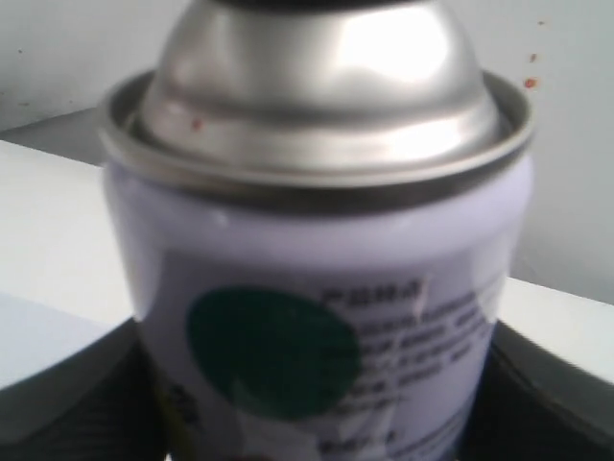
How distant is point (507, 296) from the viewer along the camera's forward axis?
378 millimetres

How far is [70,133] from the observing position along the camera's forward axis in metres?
0.578

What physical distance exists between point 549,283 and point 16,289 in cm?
44.1

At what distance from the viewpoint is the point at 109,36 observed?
0.490 m

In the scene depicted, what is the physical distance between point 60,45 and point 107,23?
2.86 inches

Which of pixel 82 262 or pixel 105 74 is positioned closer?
pixel 82 262

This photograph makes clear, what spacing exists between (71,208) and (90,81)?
7.03 inches

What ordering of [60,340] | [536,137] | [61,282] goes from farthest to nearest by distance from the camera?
1. [536,137]
2. [61,282]
3. [60,340]

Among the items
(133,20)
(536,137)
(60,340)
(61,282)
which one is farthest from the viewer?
(133,20)

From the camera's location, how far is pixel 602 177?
39.1 centimetres

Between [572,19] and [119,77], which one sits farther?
[119,77]

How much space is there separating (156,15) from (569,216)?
423 mm

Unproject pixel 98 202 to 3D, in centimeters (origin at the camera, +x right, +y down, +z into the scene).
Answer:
(-19.2, -0.8, 44.1)

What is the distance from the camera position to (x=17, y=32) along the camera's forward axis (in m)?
0.522

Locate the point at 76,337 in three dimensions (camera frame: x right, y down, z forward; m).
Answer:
(-0.141, 0.078, 0.294)

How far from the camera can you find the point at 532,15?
0.358 m

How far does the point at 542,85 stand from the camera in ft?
1.239

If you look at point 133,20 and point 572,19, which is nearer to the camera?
point 572,19

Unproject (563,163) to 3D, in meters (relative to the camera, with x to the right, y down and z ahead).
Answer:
(0.214, -0.039, 0.397)

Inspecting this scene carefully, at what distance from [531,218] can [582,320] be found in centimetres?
10.1

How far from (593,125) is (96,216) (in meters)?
0.420

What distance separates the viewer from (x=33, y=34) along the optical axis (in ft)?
1.698

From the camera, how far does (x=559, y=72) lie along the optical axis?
1.211 feet
